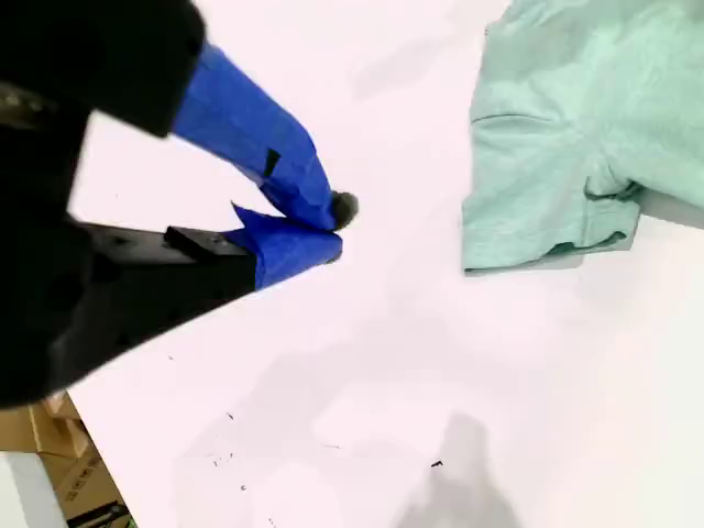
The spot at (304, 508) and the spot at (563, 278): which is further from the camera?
The spot at (304, 508).
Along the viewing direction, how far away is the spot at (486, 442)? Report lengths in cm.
~16.5 cm.
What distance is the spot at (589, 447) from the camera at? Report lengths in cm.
~14.6 cm.
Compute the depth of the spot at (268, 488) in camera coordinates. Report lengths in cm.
~21.9 cm.
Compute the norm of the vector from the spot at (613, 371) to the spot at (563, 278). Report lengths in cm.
~3.6 cm.
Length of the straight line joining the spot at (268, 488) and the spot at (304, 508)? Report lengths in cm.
~2.4 cm.
